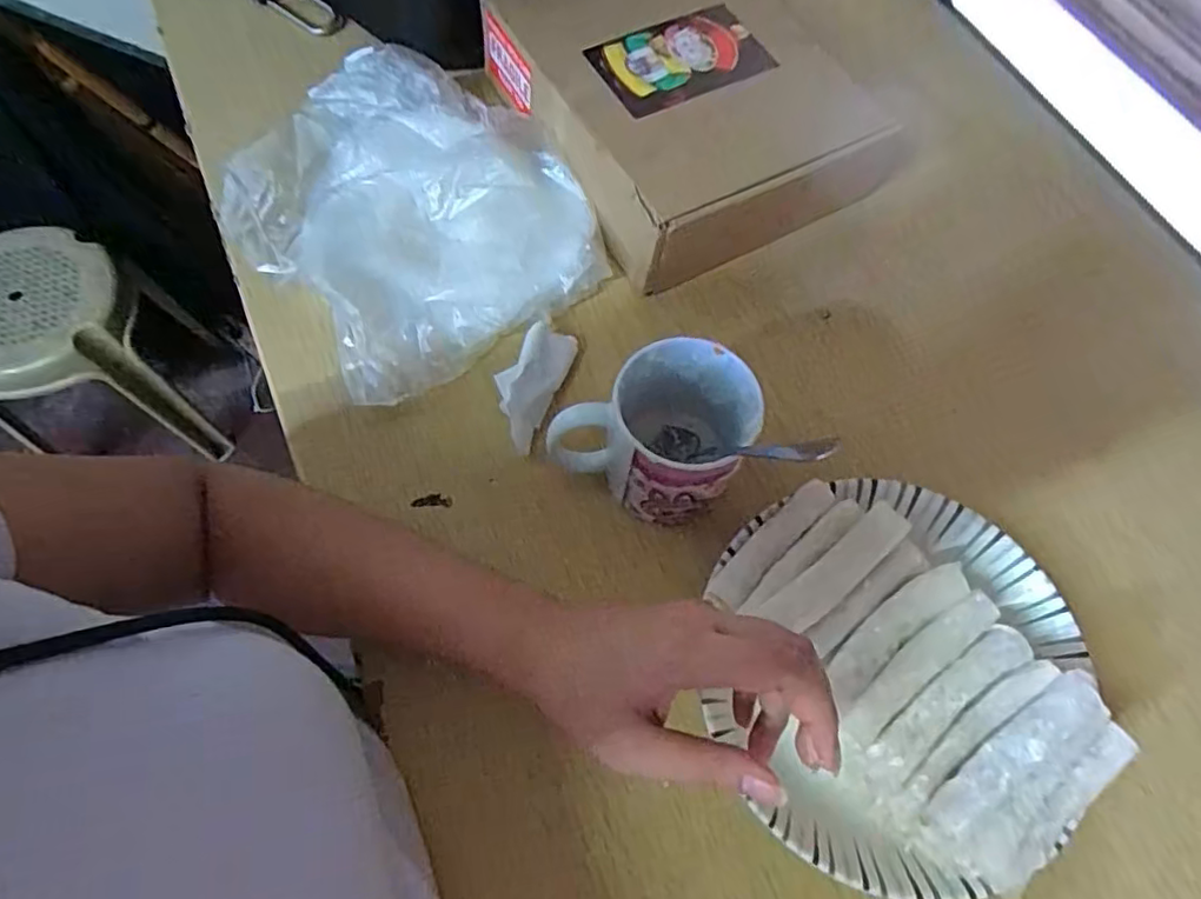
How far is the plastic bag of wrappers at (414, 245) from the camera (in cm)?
49.2
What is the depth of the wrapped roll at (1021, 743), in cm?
33.0
